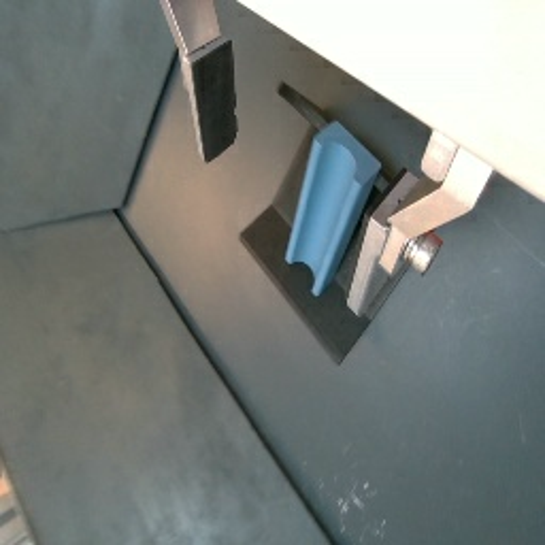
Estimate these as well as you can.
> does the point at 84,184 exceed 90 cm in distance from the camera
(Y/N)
N.
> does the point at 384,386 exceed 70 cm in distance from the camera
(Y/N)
N.
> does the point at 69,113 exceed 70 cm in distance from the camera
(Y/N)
N.
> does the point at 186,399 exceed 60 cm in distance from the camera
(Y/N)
N.
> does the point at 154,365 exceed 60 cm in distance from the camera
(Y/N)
N.
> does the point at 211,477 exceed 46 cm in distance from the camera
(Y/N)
N.
